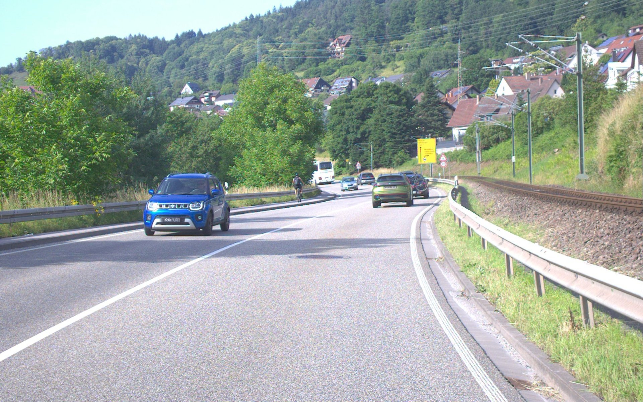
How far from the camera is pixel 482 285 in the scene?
1462cm

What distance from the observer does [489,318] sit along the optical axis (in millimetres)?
12056

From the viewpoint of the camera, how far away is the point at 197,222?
2944 cm

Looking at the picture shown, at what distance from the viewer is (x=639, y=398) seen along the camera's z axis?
722 cm

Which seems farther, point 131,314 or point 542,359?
point 131,314

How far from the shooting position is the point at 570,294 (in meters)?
12.4

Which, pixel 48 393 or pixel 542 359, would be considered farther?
pixel 542 359

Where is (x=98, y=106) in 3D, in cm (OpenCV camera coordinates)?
(-722, -296, 3758)

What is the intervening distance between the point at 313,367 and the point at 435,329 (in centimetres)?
234

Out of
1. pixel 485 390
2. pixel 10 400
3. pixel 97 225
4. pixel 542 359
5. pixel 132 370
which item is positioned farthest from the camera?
pixel 97 225

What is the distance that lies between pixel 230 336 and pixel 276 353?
0.96 m

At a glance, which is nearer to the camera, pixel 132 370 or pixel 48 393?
pixel 48 393

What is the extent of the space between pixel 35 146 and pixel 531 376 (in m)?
29.4

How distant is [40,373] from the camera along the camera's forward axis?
8430mm

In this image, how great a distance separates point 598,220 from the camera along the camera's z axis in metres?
19.6

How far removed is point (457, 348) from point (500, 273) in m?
5.45

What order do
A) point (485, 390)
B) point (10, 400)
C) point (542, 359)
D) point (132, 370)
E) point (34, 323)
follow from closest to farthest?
point (10, 400) < point (485, 390) < point (132, 370) < point (542, 359) < point (34, 323)

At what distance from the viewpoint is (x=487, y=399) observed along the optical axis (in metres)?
7.71

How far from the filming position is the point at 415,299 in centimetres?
1352

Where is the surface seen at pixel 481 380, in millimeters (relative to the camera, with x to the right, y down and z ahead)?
(1193, 1336, 8427)

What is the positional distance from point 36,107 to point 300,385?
2865cm

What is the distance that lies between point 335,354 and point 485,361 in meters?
1.22

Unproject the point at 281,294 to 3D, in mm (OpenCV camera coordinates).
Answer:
(-460, 1171, 13896)
